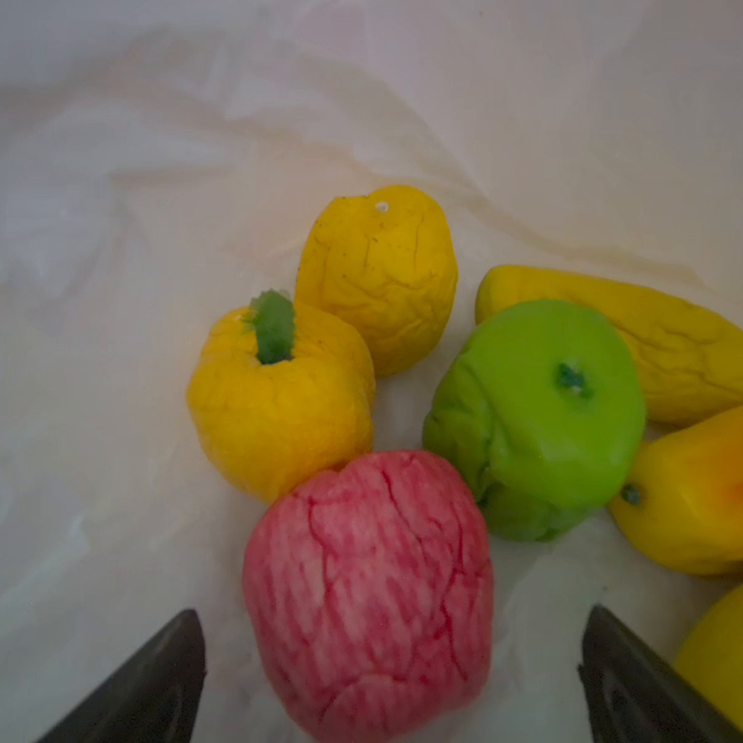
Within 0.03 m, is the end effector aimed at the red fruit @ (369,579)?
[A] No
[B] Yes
[B] Yes
